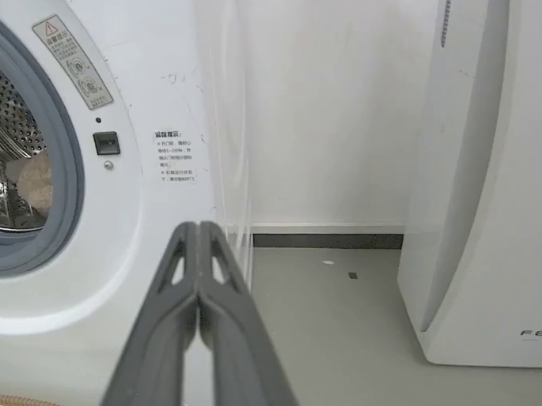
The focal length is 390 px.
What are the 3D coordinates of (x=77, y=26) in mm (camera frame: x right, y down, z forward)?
(-153, -143, 288)

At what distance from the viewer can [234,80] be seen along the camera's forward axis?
0.55 metres

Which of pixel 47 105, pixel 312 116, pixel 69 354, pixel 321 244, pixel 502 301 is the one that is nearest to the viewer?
pixel 47 105

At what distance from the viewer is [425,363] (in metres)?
0.71

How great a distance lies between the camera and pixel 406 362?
0.71 metres

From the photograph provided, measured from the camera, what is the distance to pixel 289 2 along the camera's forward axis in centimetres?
74.5

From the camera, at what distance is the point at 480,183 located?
1.834 feet

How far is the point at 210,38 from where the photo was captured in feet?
1.02

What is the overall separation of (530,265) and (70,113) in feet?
1.93

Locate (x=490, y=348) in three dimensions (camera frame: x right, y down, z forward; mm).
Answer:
(335, 227, 666)

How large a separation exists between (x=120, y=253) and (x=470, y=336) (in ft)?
1.80

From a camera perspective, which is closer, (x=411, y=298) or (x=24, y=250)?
(x=24, y=250)

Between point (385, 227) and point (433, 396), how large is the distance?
0.39m

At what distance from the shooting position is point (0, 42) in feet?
0.95

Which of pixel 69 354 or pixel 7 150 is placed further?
pixel 7 150

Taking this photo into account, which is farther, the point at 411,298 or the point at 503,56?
the point at 411,298

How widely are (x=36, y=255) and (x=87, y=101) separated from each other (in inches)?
7.99

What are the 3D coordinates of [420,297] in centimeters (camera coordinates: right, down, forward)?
(24.3, 15.8, 70.3)

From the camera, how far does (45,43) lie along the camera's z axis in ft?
0.97

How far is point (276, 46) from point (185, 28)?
0.54m

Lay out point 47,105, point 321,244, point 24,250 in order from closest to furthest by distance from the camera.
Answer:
1. point 47,105
2. point 24,250
3. point 321,244

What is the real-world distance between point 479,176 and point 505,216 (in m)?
0.06

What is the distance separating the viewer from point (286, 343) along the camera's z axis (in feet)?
2.42
